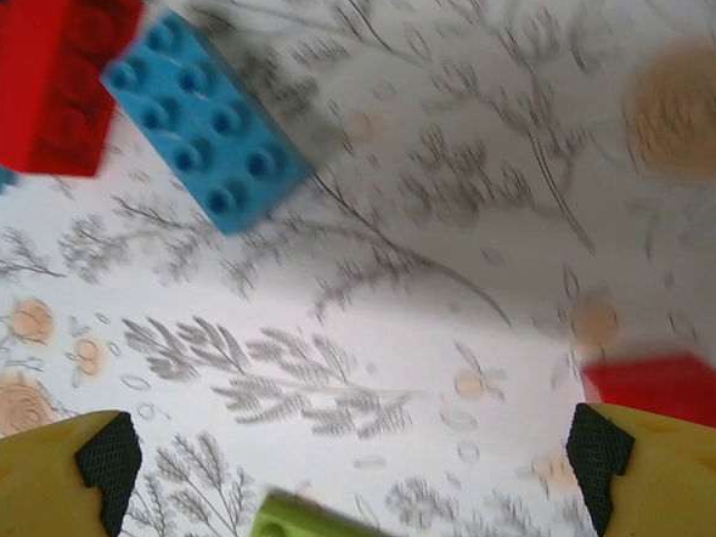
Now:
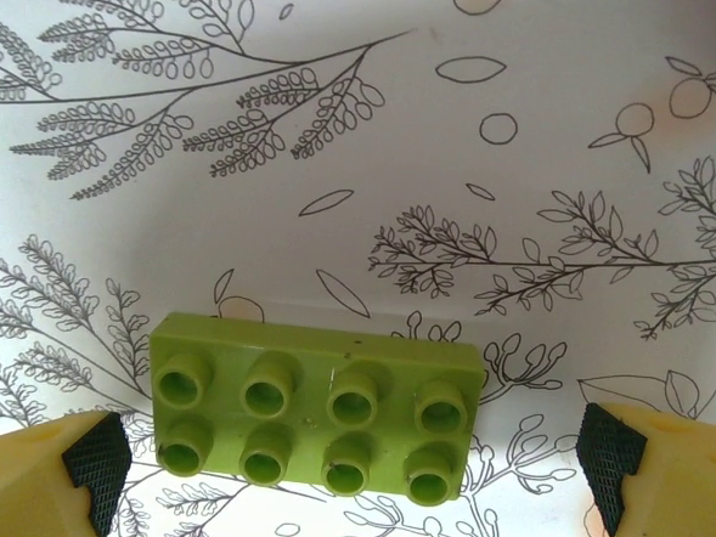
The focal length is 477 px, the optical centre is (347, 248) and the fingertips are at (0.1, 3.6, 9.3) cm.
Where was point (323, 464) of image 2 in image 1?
out of view
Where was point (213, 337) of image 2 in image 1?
[289, 521]
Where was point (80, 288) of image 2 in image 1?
[222, 467]
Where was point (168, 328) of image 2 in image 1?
[265, 510]
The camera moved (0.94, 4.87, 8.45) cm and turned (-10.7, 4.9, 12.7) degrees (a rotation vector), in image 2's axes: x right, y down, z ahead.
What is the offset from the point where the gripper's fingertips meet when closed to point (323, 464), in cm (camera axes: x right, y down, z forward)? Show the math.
Same point in image 1: out of view, so can't triangulate
Depth: about 9.3 cm
Right of the camera = (x - centre x) * depth / focal length = (323 - 347) * 9.3 / 477 = -0.5 cm
Down from the camera = (y - centre y) * depth / focal length = (464 - 248) * 9.3 / 477 = 4.2 cm
From the fingertips = (right, down, depth) - fingertips = (-0.5, 4.2, 9.3) - (0.1, 3.6, 9.3) = (-0.6, 0.6, 0.0) cm
Between the fingers? yes
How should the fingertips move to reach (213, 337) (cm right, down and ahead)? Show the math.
Same point in image 1: (289, 521)
Lens distortion: small
Corrected for the turn = (289, 521) rotated by (10.7, -4.9, -12.7) degrees = (302, 425)
Parallax in x = 302 - 213 = 89 px
Pixels from centre = 302 - 347 = -45 px
Depth = (focal length * move right - pixels from centre * move ahead) / parallax = (477 * 0.94 - (-45) * 8.45) / 89 = (448.38 - (-380.25)) / 89 = 828.63 / 89 = 9.3 cm
Right of the camera = (x - centre x) * depth / focal length = (213 - 347) * 9.3 / 477 = -2.6 cm
Down from the camera = (y - centre y) * depth / focal length = (337 - 248) * 9.3 / 477 = 1.7 cm
From the fingertips = (right, down, depth) - fingertips = (-2.6, 1.7, 9.3) - (0.1, 3.6, 9.3) = (-2.7, -1.9, 0.0) cm
Between the fingers? maybe
